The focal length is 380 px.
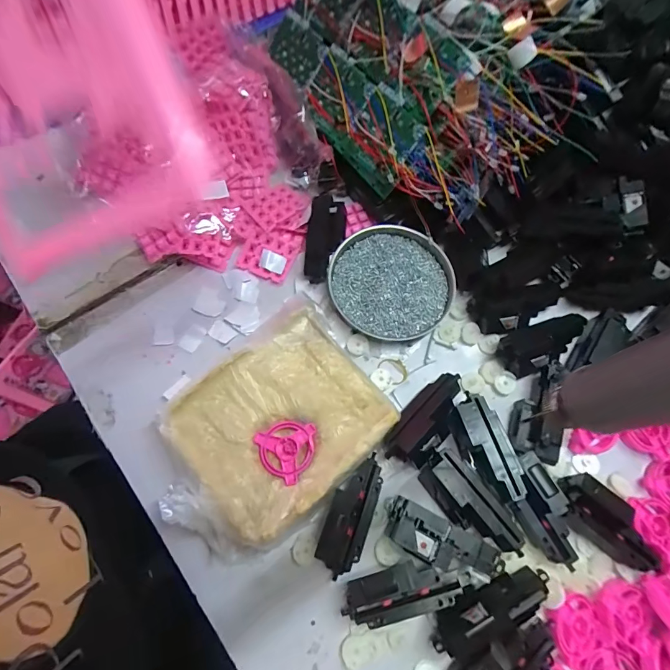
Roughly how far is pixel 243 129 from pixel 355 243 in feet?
0.586

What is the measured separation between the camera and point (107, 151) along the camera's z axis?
1.378ft

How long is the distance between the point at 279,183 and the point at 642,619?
554mm

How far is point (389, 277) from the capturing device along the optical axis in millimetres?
433

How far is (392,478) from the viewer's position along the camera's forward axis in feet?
1.211

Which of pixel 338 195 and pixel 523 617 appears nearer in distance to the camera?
pixel 523 617

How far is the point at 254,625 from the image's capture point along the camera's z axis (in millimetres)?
322

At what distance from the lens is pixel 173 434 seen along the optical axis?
0.344m

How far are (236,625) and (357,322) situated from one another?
0.295 metres

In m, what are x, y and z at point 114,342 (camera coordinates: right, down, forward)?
(-0.236, 0.008, 0.407)

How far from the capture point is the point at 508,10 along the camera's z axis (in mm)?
375

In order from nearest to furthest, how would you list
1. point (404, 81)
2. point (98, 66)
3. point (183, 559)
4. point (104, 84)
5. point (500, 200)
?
1. point (98, 66)
2. point (104, 84)
3. point (183, 559)
4. point (404, 81)
5. point (500, 200)

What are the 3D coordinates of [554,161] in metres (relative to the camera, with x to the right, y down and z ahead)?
(0.227, -0.180, 0.394)

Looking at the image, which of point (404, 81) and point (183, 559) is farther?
point (404, 81)

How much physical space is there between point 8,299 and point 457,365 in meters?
0.960

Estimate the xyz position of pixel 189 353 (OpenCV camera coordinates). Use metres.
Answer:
(-0.156, 0.020, 0.406)

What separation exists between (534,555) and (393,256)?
325 mm

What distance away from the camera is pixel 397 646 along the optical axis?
32.4 centimetres

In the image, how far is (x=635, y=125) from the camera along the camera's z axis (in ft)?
1.281

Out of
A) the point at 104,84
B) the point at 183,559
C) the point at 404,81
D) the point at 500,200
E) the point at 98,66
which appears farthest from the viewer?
the point at 500,200

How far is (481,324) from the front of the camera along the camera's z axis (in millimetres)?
408

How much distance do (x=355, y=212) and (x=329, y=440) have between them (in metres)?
0.272

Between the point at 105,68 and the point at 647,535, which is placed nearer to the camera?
the point at 105,68
